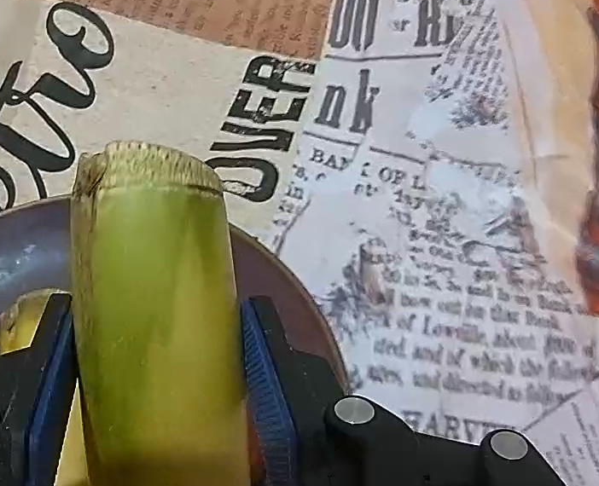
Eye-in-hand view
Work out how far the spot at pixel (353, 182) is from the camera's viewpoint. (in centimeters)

26.6 centimeters

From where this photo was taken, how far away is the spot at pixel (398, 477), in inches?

2.8 inches

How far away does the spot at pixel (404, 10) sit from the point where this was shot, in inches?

12.9 inches

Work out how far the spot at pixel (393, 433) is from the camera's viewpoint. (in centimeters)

8.1 centimeters

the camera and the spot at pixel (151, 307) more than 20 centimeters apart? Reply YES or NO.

NO

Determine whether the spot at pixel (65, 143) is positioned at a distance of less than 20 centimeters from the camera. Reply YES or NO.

NO

